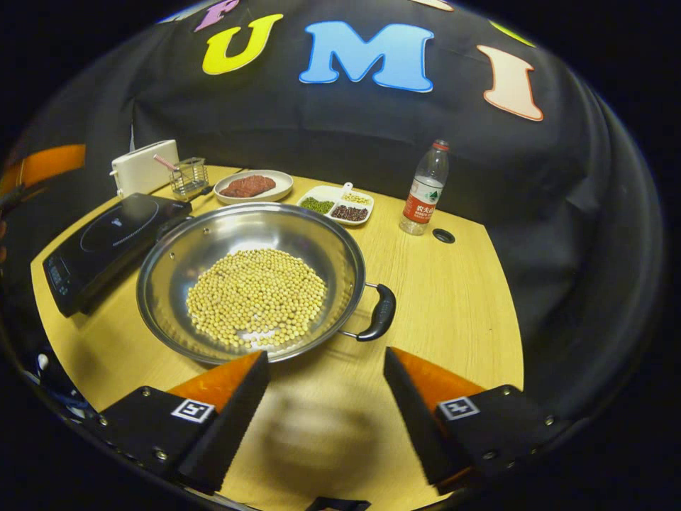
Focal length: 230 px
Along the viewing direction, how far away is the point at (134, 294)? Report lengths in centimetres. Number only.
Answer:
22.8
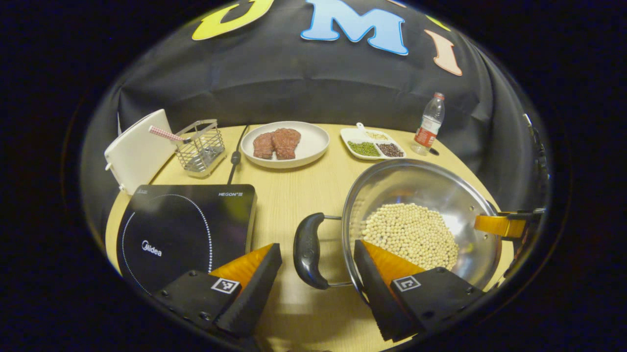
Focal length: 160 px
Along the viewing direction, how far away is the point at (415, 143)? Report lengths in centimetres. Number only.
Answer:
39.7
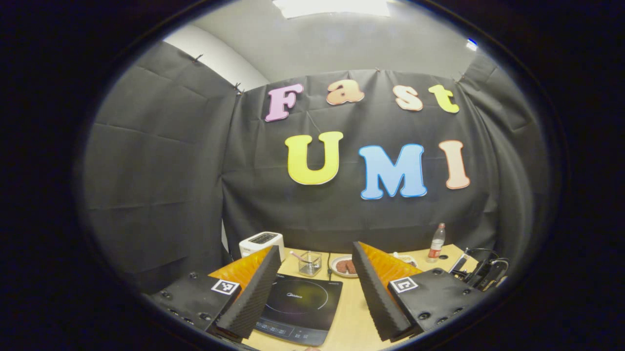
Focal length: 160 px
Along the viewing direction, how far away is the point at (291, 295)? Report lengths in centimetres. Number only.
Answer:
36.6
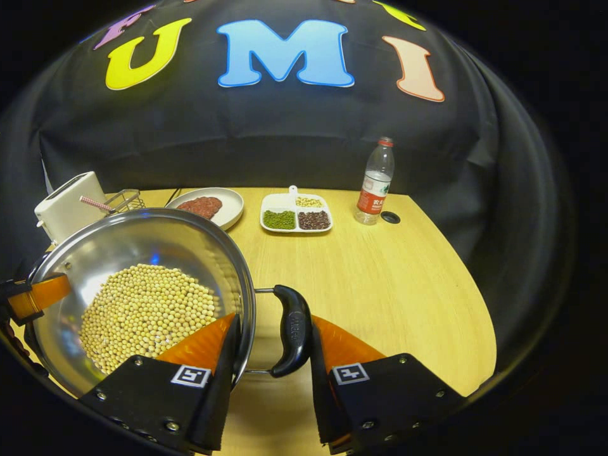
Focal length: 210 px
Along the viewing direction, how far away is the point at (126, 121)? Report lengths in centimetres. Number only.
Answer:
35.5
